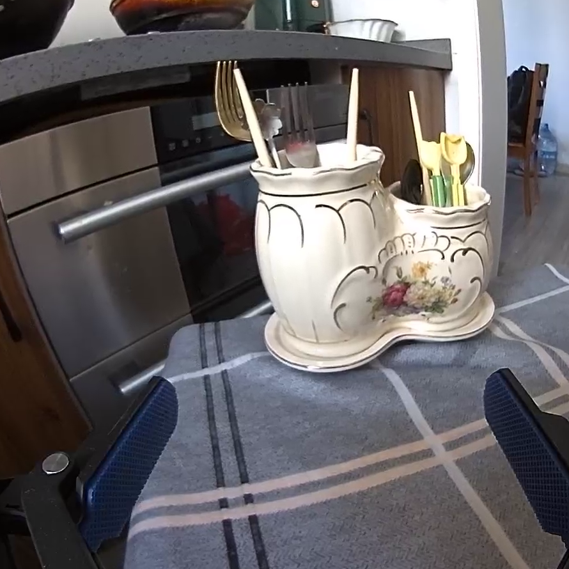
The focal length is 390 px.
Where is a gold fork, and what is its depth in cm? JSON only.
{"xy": [225, 103], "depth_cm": 24.2}
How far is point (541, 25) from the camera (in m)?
2.55
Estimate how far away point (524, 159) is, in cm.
192.9
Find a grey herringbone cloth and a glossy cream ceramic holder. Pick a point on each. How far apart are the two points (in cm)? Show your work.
Grey herringbone cloth: pixel (332, 487), depth ≈ 19.5 cm
Glossy cream ceramic holder: pixel (371, 257), depth ≈ 23.6 cm
Gap across the image ≈ 13.0 cm
Depth gap = 23.6 - 19.5 = 4.1 cm
Total distance = √(gap across the image² + depth gap²) = √(13.0² + 4.1²) = 13.6 cm
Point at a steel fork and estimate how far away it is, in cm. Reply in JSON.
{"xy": [302, 153], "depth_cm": 26.9}
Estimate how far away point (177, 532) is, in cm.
16.6
